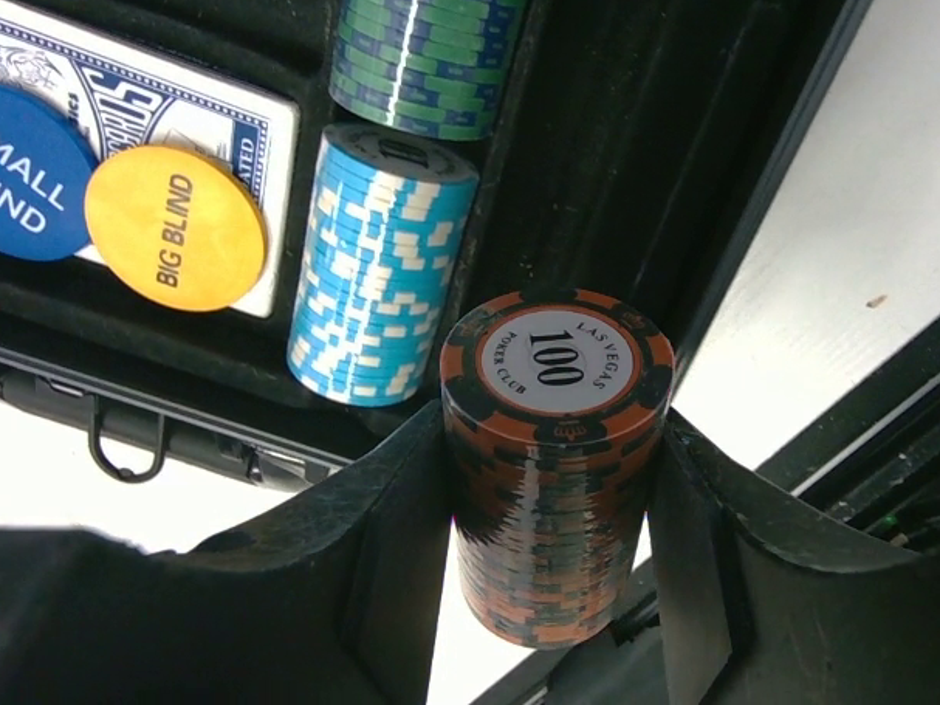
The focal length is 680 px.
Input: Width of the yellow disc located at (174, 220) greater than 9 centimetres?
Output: no
